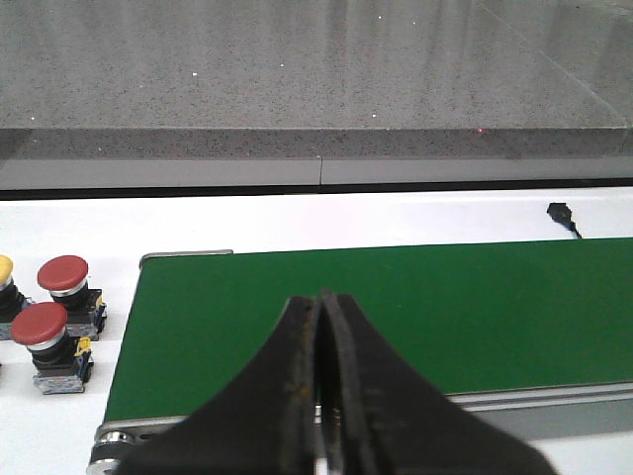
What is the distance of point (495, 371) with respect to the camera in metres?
0.348

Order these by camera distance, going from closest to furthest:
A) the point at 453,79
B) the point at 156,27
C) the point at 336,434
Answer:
1. the point at 336,434
2. the point at 453,79
3. the point at 156,27

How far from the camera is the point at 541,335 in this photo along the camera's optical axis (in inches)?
14.72

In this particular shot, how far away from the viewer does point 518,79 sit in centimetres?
69.6

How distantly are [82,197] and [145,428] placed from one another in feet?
1.216

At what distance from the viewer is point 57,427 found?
0.367 m

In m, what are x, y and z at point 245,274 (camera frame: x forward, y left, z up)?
(0.410, 0.061, -0.050)

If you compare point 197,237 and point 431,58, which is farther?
point 431,58

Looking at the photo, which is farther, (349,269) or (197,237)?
(197,237)

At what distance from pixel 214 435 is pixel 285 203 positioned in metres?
0.544

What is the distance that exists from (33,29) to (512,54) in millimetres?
753

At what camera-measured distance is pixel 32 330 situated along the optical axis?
1.144ft

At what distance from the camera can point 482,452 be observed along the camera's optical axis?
5.8 cm

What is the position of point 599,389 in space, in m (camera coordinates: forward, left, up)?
(0.344, -0.198, -0.122)

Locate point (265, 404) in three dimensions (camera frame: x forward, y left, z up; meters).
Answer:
(0.070, 0.007, -0.027)

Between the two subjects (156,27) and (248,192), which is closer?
(248,192)

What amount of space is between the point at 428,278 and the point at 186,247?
266 millimetres

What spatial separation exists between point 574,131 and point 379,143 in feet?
0.768

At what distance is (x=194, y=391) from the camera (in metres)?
0.325

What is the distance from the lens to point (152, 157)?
1.864 feet

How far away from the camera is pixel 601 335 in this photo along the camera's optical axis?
376mm

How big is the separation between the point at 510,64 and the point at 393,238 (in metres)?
0.374

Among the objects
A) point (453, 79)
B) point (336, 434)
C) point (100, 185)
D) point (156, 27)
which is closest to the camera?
point (336, 434)
